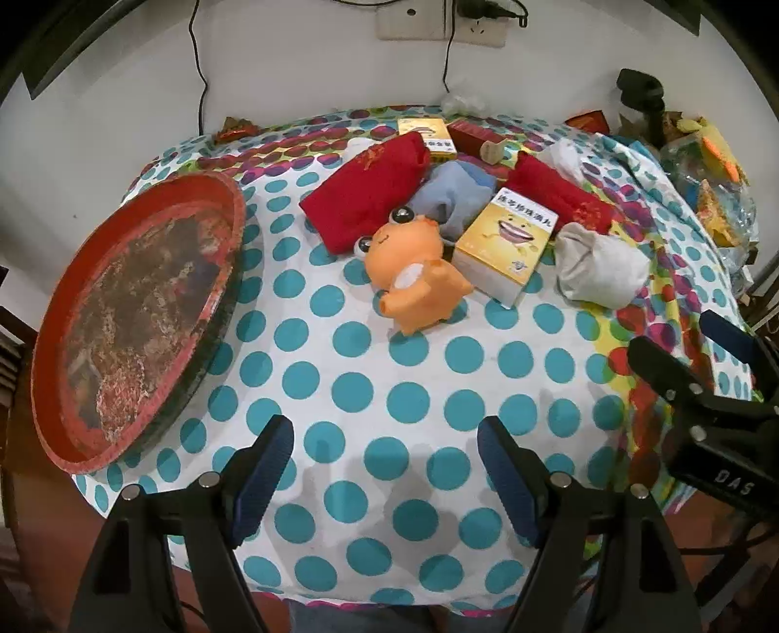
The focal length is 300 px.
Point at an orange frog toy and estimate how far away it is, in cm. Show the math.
Position in the image: (404, 253)
Endpoints: (385, 225), (439, 320)
Apparent size = sqrt((439 - 385)^2 + (320 - 225)^2) = 109 px
Physical size ≈ 6.5 cm
Distance from the camera = focal length * physical size / apparent size = 300 * 6.5 / 109 = 17.9 cm
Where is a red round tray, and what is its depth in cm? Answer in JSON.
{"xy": [136, 319], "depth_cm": 20.6}
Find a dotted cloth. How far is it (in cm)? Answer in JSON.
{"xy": [385, 506], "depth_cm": 14.3}
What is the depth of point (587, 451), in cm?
14.4
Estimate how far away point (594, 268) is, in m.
0.153
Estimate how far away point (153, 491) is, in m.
0.144
